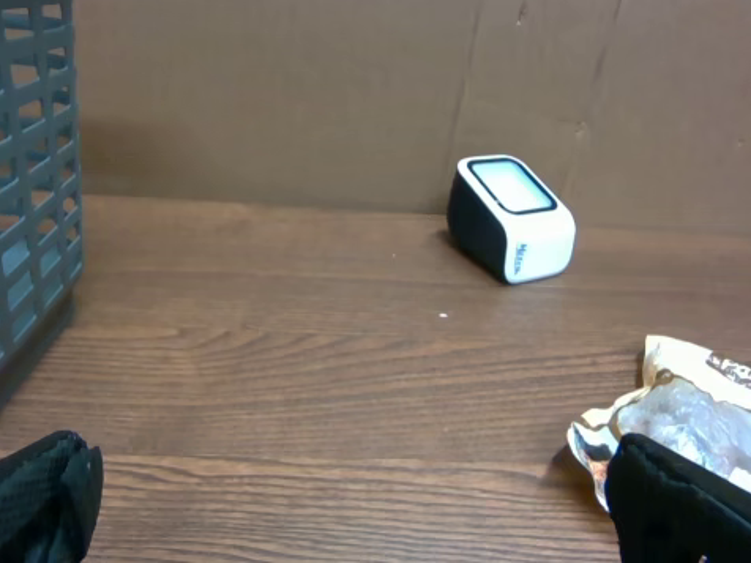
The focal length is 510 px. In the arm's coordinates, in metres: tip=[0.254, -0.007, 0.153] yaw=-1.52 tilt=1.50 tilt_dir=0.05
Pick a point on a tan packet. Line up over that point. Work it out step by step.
Tan packet: at (747, 423)
Where the gripper would land: below the picture
Error right in the picture ≈ 0.267 m
Error up in the picture ≈ 0.161 m
Picture right, in the arm's axes = (cos(yaw), sin(yaw)) = (cos(-1.52), sin(-1.52)) = (0.051, -0.999)
Picture up, in the arm's axes = (-sin(yaw), cos(yaw)) = (0.999, 0.051)
Move = error right * picture right + error up * picture up = 0.267 * (0.051, -0.999) + 0.161 * (0.999, 0.051) = (0.174, -0.259) m
Goal = tip + move = (0.254, -0.007) + (0.174, -0.259) = (0.428, -0.266) m
Length of the move = sqrt(0.174^2 + (-0.259)^2) = 0.312 m
Lined up to begin with (within 0.02 m)? 0.312 >= 0.02, so no
